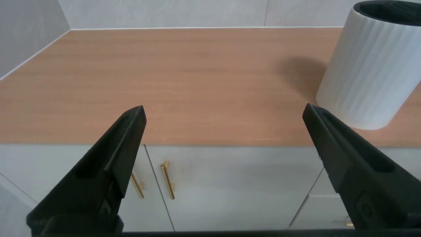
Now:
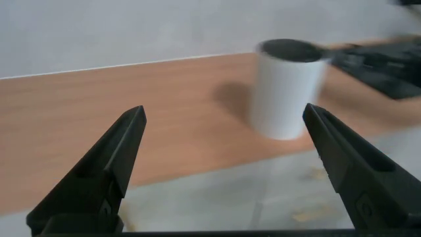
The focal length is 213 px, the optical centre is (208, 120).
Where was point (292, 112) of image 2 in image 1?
[377, 95]
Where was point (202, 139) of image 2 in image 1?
[256, 111]
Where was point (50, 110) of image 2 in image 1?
[113, 61]
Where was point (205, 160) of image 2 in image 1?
[257, 133]
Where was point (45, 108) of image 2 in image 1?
[109, 59]
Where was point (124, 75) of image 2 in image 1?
[185, 37]
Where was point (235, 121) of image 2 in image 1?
[297, 98]
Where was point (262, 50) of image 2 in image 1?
[358, 10]
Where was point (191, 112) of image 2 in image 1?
[248, 82]
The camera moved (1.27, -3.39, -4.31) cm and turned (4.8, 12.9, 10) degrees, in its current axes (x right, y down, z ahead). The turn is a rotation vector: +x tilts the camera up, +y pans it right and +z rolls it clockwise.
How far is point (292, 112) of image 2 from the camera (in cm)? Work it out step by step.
Same point in image 1: (377, 95)
Lens distortion: too large to triangulate
Depth by eye ≈ 42.8 cm
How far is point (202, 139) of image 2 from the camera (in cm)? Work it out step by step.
Same point in image 1: (256, 111)
Lens distortion: small
Corrected for the turn = (256, 111) rotated by (-4.8, -12.9, -10) degrees = (207, 125)
Disparity in y = 125 − 139 = -14 px
Pixels from centre = 125 − 120 = 5 px
Depth = (focal length × move down − pixels from centre × move ahead) / disparity = (213 × (-3.39) − 5 × (-4.31)) / (-14) = (-722.07 − (-21.55)) / (-14) = -700.52 / (-14) = 50.0 cm
